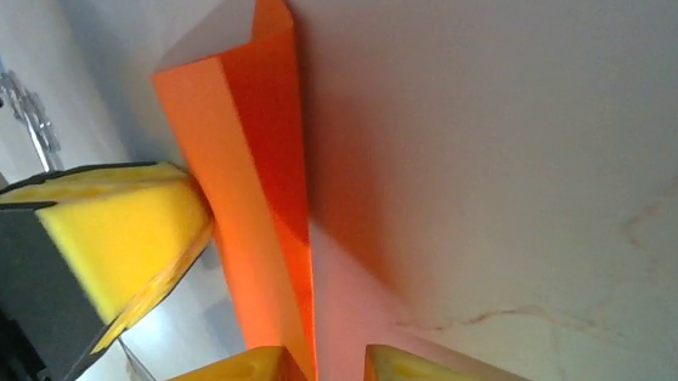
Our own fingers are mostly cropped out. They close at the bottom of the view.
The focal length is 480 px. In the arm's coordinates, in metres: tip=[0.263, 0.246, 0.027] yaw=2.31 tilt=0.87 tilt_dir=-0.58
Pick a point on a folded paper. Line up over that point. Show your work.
Folded paper: at (250, 169)
Going straight down, the gripper lands at: (384, 323)
Error right in the picture ≈ -0.027 m
Error up in the picture ≈ 0.031 m
Picture right, in the arm's axes = (cos(yaw), sin(yaw)) = (cos(2.31), sin(2.31)) = (-0.674, 0.739)
Picture up, in the arm's axes = (-sin(yaw), cos(yaw)) = (-0.739, -0.674)
Move = error right × picture right + error up × picture up = -0.027 × (-0.674, 0.739) + 0.031 × (-0.739, -0.674) = (-0.005, -0.041) m
Goal = tip + move = (0.263, 0.246) + (-0.005, -0.041) = (0.258, 0.205) m
Length of the move = √((-0.005)² + (-0.041)²) = 0.041 m
Lined up already (within 0.02 m)? 0.041 ≥ 0.02, so no
